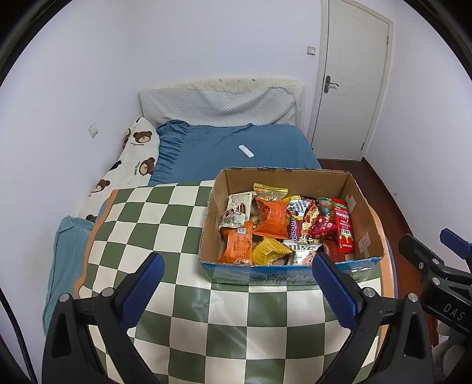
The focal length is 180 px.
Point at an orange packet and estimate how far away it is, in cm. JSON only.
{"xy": [271, 217], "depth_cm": 36.6}
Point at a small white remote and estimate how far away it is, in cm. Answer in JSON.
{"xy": [246, 151], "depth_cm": 126.6}
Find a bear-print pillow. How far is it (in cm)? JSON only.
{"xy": [129, 165], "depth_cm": 108.2}
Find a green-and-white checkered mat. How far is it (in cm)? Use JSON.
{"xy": [165, 212], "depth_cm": 46.1}
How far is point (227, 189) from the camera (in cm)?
47.2
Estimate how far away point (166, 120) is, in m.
1.50
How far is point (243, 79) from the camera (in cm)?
129.4
